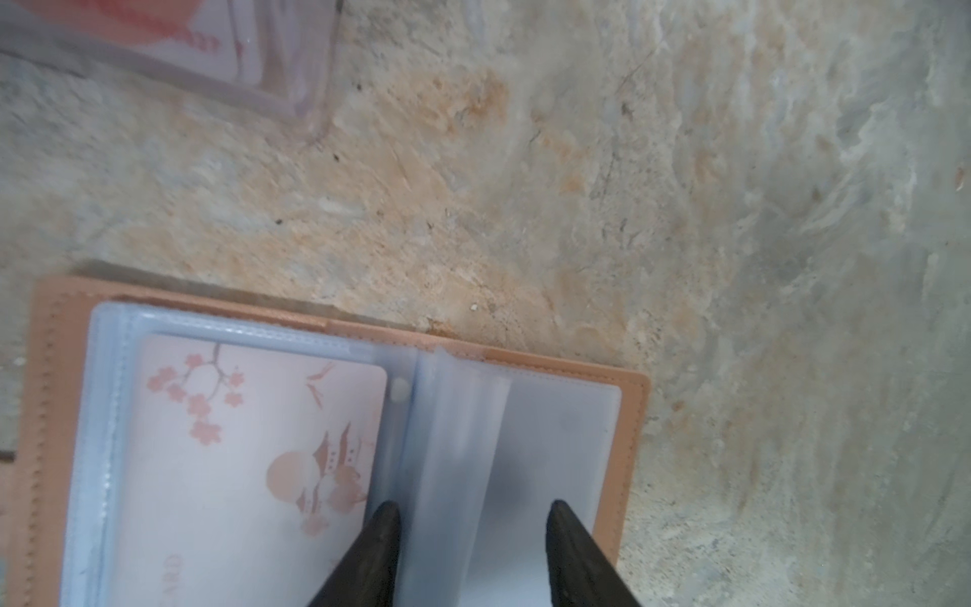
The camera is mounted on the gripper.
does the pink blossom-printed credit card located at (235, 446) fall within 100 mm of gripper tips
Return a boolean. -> true
